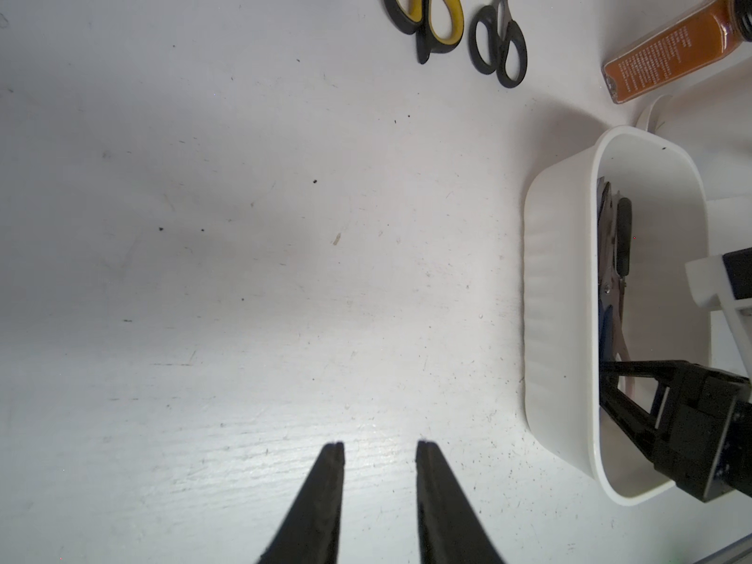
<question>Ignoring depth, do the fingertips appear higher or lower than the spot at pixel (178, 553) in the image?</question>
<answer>higher</answer>
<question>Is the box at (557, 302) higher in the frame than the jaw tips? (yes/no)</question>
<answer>yes</answer>
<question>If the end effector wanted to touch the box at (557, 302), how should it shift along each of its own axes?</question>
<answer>12.5 cm right, 3.0 cm down and 13.2 cm forward</answer>
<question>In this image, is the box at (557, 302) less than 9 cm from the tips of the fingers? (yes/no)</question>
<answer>no</answer>
